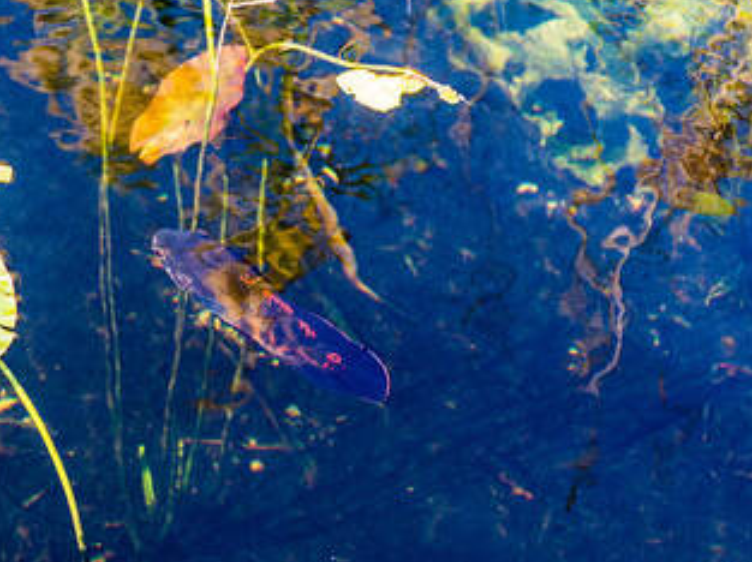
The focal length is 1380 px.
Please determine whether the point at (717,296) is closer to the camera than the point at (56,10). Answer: Yes.
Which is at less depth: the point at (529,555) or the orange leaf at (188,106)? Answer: The point at (529,555) is nearer the lens.
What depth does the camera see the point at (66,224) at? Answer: Its depth is about 42.6 in.
